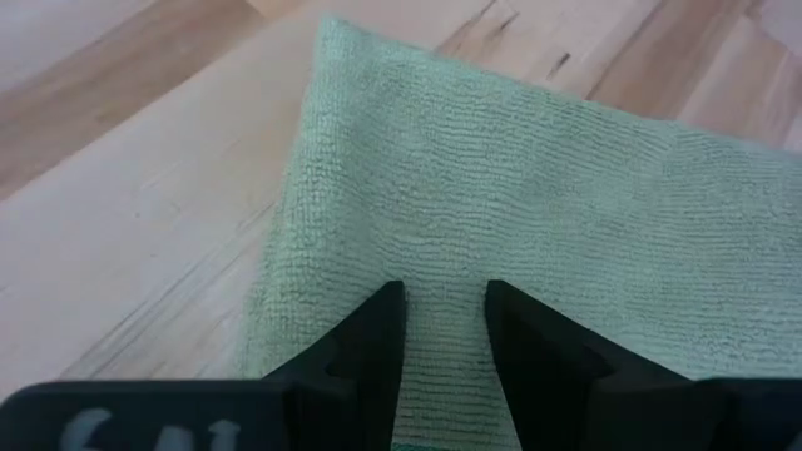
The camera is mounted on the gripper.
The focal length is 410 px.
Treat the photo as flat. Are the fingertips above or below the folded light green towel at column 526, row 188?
below
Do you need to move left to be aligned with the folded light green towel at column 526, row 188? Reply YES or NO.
NO
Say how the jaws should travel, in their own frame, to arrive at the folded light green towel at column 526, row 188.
2.8 cm to the right, 2.4 cm up, 2.6 cm forward
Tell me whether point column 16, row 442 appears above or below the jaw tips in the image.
below
